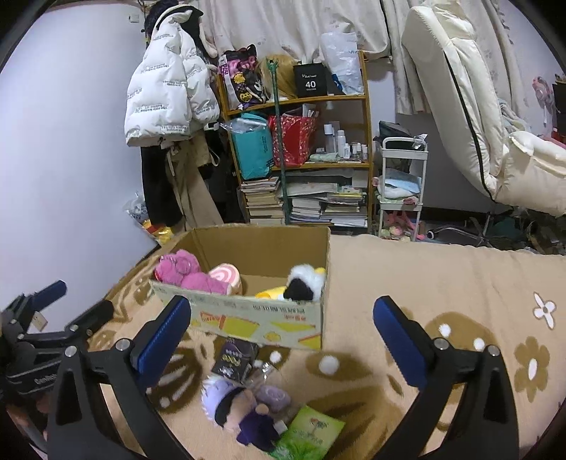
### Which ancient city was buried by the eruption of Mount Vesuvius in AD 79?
Pompeii

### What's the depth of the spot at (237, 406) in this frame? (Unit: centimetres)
17.4 cm

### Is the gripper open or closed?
The gripper is open, with its blue-padded fingers spread apart.

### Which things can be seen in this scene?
There is an open cardboard box with soft pink and white items in it, a dark packet and a green item on a patterned cloth, a cluttered shelf, a small white cart, hanging clothes and a cream chair.

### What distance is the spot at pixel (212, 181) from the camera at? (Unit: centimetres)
118.8 cm

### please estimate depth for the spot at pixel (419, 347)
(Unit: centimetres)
6.1 cm

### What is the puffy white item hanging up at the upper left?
A padded jacket

